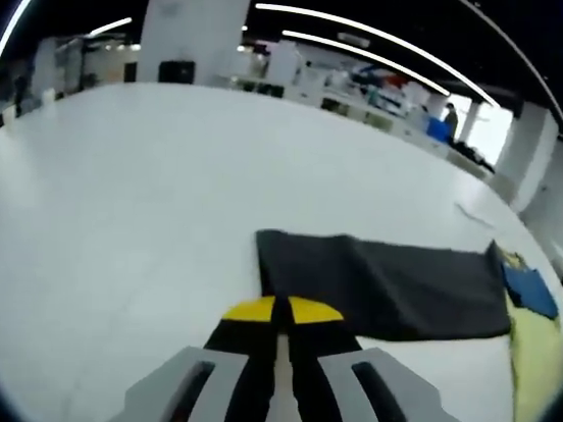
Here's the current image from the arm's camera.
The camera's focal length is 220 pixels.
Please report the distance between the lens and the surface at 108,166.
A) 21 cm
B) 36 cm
A

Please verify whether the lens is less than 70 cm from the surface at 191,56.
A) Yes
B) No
B

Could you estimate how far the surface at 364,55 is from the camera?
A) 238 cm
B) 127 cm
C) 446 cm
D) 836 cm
C

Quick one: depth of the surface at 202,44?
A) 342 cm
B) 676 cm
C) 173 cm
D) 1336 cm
C

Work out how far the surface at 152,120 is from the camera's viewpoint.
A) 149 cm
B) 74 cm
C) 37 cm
C

